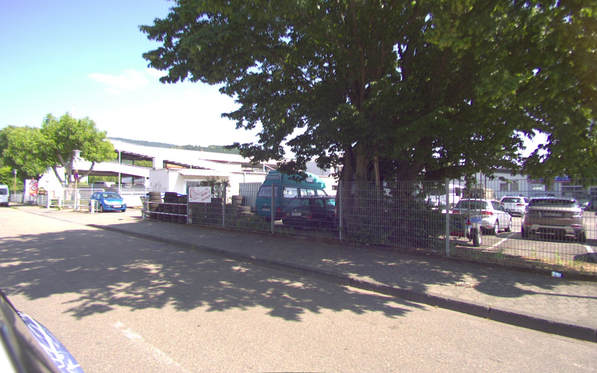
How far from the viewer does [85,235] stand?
36.2 ft

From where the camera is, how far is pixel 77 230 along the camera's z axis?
496 inches

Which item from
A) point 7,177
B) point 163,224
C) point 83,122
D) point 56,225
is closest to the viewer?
point 163,224

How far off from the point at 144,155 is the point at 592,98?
155 feet

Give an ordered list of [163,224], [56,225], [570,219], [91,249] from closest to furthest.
[91,249], [570,219], [163,224], [56,225]

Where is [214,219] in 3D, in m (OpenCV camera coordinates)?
(-3.22, 1.35, 12.51)

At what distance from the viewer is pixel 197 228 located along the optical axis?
1181 centimetres

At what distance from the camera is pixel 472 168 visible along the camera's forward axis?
7718mm

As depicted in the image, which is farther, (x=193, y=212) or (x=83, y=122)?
(x=83, y=122)

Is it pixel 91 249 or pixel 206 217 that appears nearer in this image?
pixel 91 249

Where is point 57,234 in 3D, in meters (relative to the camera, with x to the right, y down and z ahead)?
(-8.50, 1.71, 11.18)

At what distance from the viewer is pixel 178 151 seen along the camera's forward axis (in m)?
52.3

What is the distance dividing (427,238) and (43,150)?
3812cm

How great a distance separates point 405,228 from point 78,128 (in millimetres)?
36372

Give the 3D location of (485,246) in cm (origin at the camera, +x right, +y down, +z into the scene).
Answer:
(539, 168, 870)

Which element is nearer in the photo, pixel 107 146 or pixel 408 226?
pixel 408 226

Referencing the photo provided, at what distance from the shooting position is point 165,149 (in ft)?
167

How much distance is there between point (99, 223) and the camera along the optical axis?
14.6m

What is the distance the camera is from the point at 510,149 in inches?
299

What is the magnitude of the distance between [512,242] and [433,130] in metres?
5.92

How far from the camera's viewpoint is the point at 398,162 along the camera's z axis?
8.57 m

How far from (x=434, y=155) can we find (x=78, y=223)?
16.9 m

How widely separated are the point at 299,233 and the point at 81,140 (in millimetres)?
33291
